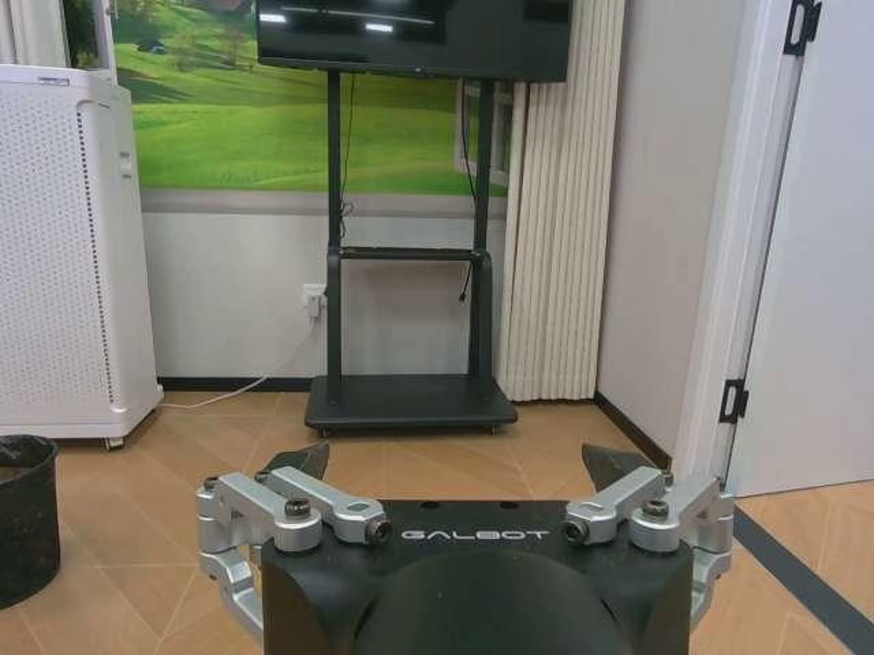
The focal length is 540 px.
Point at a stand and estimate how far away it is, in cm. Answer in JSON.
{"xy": [409, 399], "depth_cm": 186.3}
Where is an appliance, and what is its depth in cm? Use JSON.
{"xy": [73, 251], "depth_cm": 140.8}
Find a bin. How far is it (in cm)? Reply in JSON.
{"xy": [25, 516], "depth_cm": 100.4}
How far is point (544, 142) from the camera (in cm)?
182.3
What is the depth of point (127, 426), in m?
1.578
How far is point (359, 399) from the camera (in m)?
1.845
